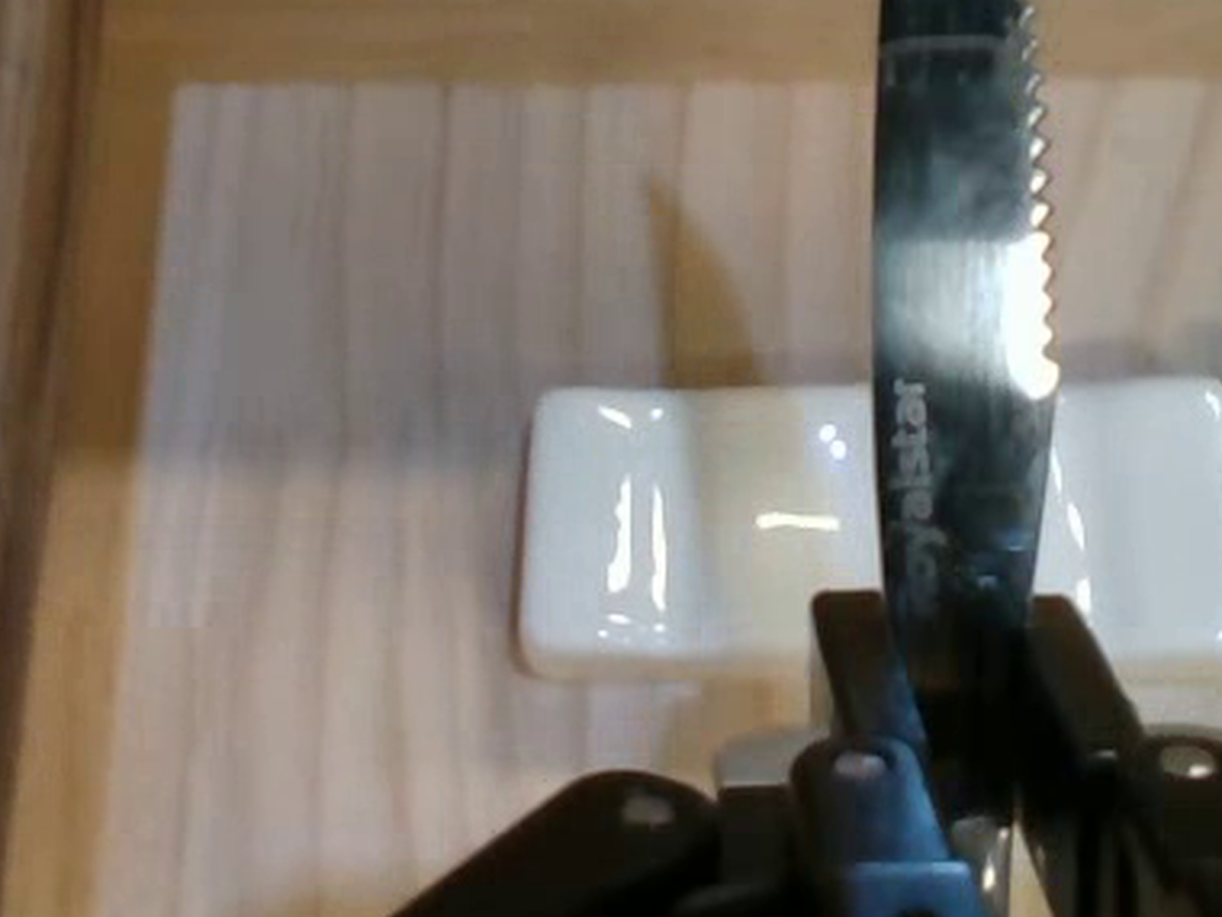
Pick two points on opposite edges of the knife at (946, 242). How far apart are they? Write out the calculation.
Actual size ≈ 1.5 cm
Endpoints: (873, 242), (1046, 242)
Size in the image = 1046 − 873 = 173 px
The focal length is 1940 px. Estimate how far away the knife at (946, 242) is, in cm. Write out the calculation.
Distance = focal length × actual size / size in the image = 1940 × 1.5 / 173 = 16.8 cm
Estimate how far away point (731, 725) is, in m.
0.298
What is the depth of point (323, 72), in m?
0.327
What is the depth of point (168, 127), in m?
0.335
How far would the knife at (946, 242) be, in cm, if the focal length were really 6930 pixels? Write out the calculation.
Distance = focal length × actual size / size in the image = 6930 × 1.5 / 173 = 60.1 cm
